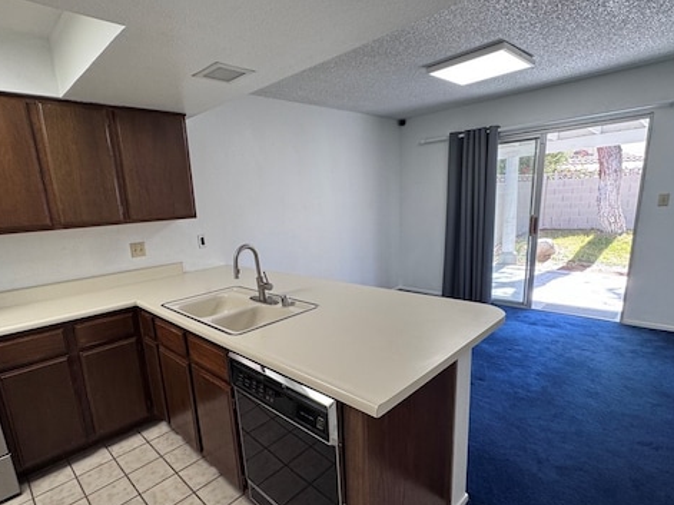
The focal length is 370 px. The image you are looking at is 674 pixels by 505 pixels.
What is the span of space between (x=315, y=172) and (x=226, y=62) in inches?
94.1

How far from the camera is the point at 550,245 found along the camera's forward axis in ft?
14.9

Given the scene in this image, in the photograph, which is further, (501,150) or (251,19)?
(501,150)

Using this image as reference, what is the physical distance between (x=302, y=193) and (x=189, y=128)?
136cm

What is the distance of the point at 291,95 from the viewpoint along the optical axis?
11.8 ft

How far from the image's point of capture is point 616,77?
3.83m

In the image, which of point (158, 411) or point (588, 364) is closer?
point (158, 411)

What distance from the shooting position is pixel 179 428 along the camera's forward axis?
80.0 inches

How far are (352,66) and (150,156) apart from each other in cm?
169

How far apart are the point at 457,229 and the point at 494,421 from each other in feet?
9.37

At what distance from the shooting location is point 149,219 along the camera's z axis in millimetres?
2393

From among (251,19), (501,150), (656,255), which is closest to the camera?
(251,19)

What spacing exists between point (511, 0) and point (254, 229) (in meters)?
2.42

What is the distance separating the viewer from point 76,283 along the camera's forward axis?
2.28 m

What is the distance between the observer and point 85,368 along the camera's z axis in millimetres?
1903

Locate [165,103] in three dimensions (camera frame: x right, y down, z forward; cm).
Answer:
(-109, -92, 228)

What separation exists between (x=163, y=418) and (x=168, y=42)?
6.83ft

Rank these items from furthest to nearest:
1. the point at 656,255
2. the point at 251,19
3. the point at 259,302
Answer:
the point at 656,255 → the point at 259,302 → the point at 251,19

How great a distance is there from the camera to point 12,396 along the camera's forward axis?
165cm

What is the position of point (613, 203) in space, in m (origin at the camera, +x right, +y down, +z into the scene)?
(2.80, -0.47, 4.16)

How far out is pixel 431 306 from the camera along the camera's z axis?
1780 mm

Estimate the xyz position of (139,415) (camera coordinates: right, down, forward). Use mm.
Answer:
(-1273, 1049, 2151)
